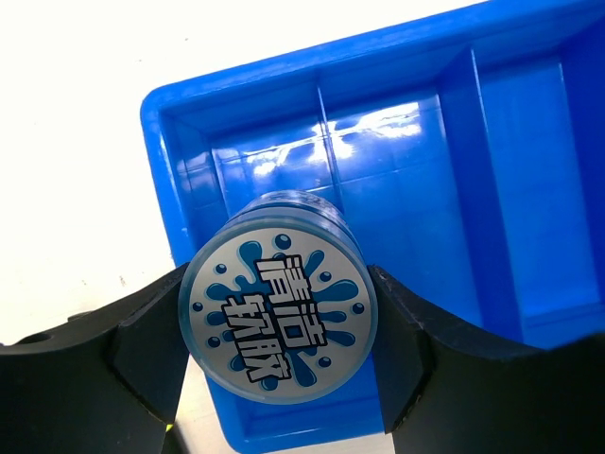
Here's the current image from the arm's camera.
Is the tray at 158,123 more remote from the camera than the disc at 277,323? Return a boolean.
true
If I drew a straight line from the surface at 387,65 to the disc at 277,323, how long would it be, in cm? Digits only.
15.1
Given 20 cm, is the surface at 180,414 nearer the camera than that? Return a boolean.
false
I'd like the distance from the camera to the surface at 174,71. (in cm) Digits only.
26.6
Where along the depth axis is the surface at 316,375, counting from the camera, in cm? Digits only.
12.2
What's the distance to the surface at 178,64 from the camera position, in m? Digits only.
0.266
